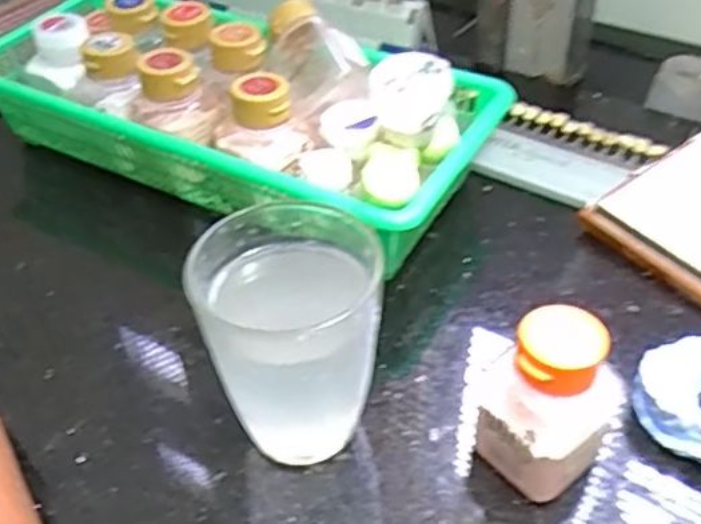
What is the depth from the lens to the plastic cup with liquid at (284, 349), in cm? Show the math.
Opposite edges: (286, 201), (286, 465)
Actual span across the view ≈ 10.3 cm
Apparent span = 465 − 201 = 264 px
Focal length ≈ 760 px
Depth = focal length × actual span ÷ apparent span = 760 × 10.3 ÷ 264 = 29.7 cm
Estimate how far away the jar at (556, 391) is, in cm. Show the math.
Opposite edges: (548, 304), (548, 501)
Actual span across the view ≈ 7.3 cm
Apparent span = 501 − 304 = 197 px
Depth = focal length × actual span ÷ apparent span = 760 × 7.3 ÷ 197 = 28.2 cm
